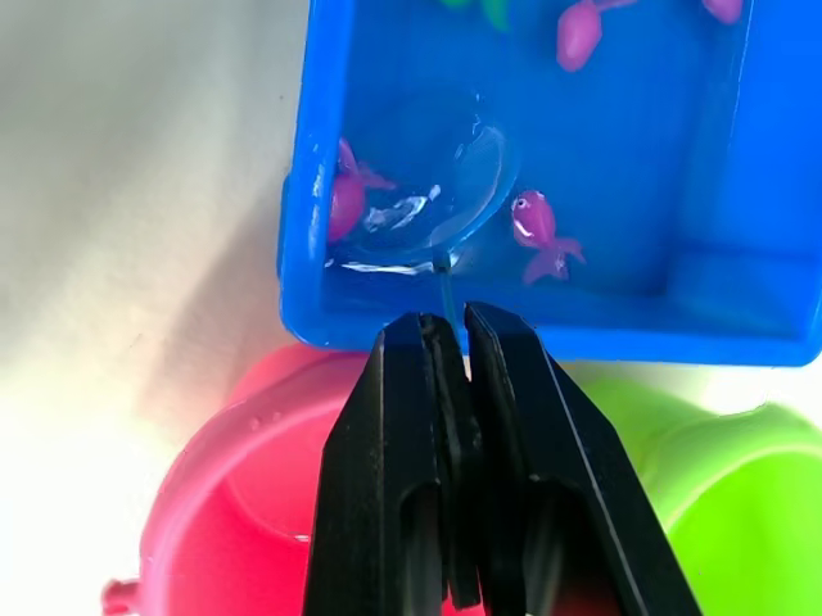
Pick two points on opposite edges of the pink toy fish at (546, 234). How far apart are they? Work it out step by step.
Physical size: about 3.5 cm
Edge pixels: (537, 191), (555, 276)
Size in the image = sqrt((555 - 537)^2 + (276 - 191)^2) = 87 px
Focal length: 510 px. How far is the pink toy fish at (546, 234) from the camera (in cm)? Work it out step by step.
Distance = focal length * physical size / size in the image = 510 * 3.5 / 87 = 20.5 cm
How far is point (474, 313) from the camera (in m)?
0.08
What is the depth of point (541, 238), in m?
0.20
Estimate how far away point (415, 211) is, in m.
0.19
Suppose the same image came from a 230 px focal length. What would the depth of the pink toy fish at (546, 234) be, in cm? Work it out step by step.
Distance = focal length * physical size / size in the image = 230 * 3.5 / 87 = 9.3 cm
